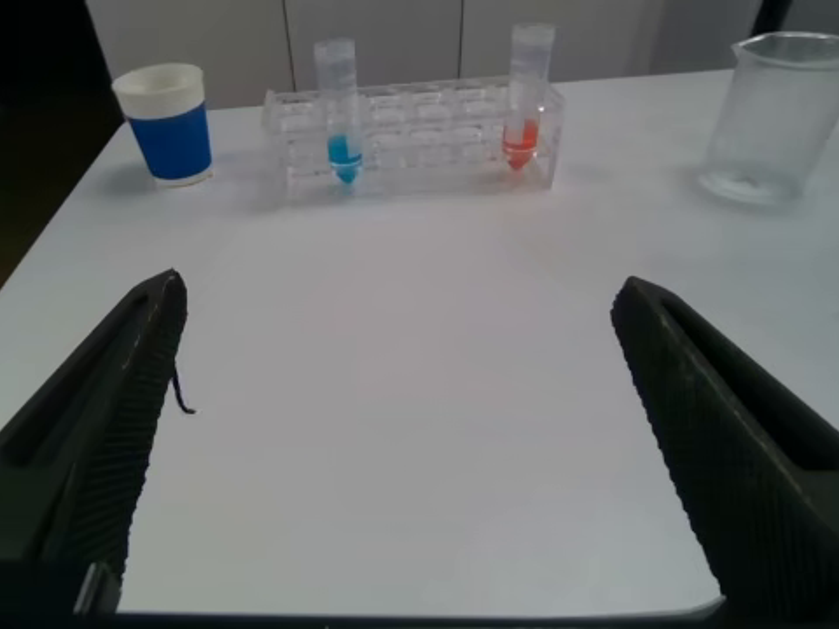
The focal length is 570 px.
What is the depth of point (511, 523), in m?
0.257
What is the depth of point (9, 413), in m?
0.326
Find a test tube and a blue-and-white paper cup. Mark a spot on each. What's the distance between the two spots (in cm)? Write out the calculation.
Test tube: pixel (334, 51), depth ~ 43.7 cm
Blue-and-white paper cup: pixel (159, 107), depth ~ 47.3 cm
Offset across the image ~ 15.1 cm
Depth offset = 47.3 - 43.7 = 3.6 cm
Straight-line distance = sqrt(offset across the image**2 + depth offset**2) = sqrt(15.1**2 + 3.6**2) = 15.5 cm
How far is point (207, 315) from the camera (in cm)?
38.2
